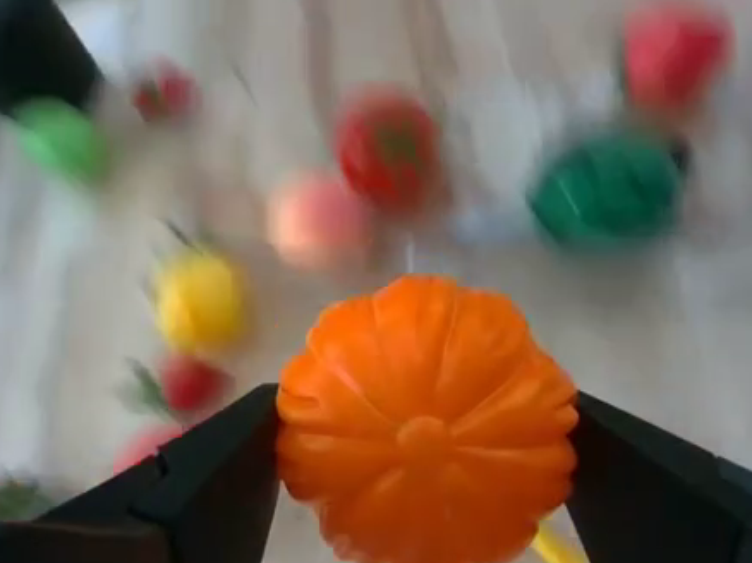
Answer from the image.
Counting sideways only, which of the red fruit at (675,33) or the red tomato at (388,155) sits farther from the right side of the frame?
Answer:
The red tomato
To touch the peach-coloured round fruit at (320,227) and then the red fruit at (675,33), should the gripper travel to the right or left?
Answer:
Right
